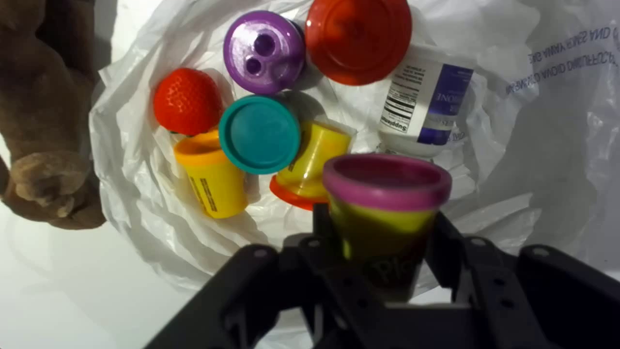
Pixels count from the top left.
Q: Could you tell me the width of the strawberry at pixel [187, 102]? A rough figure will do. Reply in plain English.
A: The strawberry at pixel [187, 102] is roughly 4 cm across.
Q: Work out how far the white bottle at pixel [421, 104] is from the teal-lidded tub at pixel [259, 134]. A rough figure will do. Reply in plain English.
A: The white bottle at pixel [421, 104] and the teal-lidded tub at pixel [259, 134] sit about 10 cm from each other.
Q: Please report the distance between the lens and the orange-lidded yellow tub at pixel [218, 181]. A rough figure will do. Reply in plain English.
A: The camera is separated from the orange-lidded yellow tub at pixel [218, 181] by 25 cm.
